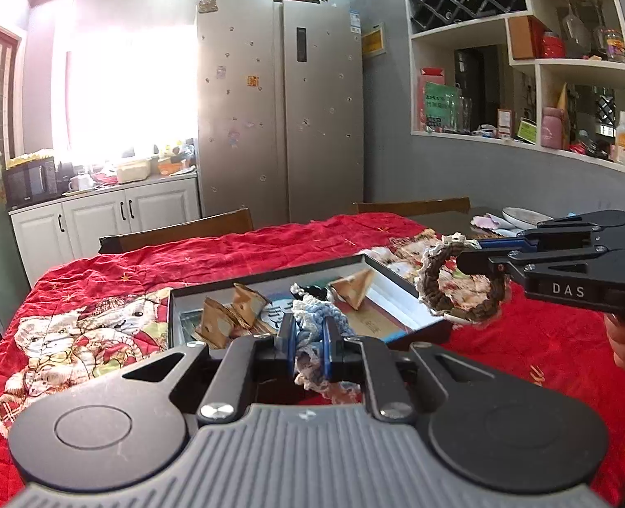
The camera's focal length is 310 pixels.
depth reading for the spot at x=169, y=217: 6 feet.
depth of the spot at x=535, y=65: 2 feet.
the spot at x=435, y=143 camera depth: 4 feet.
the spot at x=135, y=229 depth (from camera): 5 feet.
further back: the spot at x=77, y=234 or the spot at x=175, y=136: The spot at x=175, y=136.
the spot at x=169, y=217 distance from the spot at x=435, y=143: 5 feet.
